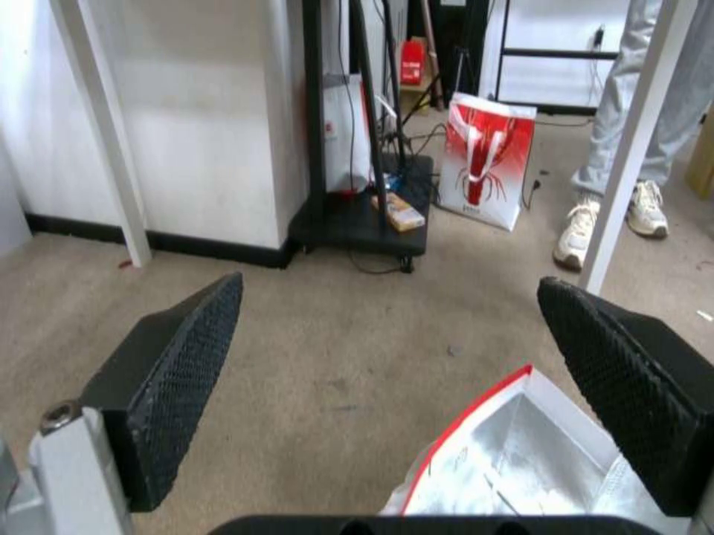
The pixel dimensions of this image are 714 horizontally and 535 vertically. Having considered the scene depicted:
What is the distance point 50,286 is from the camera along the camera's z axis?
3.320ft

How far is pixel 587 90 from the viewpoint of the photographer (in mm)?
2500

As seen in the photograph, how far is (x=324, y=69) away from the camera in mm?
1078

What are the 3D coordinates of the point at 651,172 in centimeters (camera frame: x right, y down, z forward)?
(105.8, -27.1, 126.3)

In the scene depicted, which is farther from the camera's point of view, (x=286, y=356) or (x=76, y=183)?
(x=76, y=183)

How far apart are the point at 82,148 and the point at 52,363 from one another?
52.7cm

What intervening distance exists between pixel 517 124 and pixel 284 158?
2.459 ft

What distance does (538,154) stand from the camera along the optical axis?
189.4 cm

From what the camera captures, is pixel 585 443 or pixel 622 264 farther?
pixel 622 264

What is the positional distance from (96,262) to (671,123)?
1896mm

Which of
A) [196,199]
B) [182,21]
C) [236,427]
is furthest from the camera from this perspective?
[196,199]

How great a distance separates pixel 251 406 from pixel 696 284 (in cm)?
126.9

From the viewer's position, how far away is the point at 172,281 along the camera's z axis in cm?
103.1

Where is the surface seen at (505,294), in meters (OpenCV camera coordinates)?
(0.419, 0.046, 1.003)

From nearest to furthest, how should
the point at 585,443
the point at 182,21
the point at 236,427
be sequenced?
the point at 585,443, the point at 236,427, the point at 182,21

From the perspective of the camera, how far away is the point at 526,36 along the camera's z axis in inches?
97.26

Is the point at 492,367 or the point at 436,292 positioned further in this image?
the point at 436,292

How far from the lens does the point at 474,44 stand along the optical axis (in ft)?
8.160

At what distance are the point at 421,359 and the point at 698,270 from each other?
967 millimetres

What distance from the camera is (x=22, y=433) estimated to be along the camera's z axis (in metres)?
0.676

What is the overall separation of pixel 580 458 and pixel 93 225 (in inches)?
54.38

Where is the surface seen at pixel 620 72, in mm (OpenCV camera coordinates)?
(802, -456, 1068)

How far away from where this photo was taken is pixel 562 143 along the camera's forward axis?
205.6 cm
